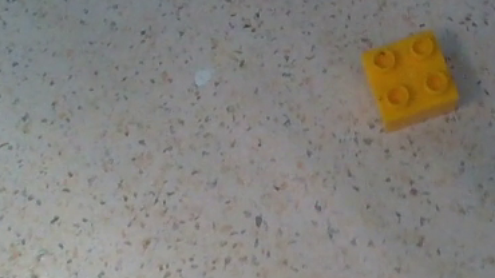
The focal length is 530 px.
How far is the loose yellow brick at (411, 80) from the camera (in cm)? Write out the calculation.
True size ≈ 3.1 cm
Edges: (374, 93), (449, 67)
Apparent size = √((449 − 374)² + (93 − 67)²) = 79 px
Depth = focal length × true size ÷ apparent size = 530 × 3.1 ÷ 79 = 20.8 cm
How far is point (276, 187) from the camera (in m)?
0.229
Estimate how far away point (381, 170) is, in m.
0.224
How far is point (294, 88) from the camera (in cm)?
23.7
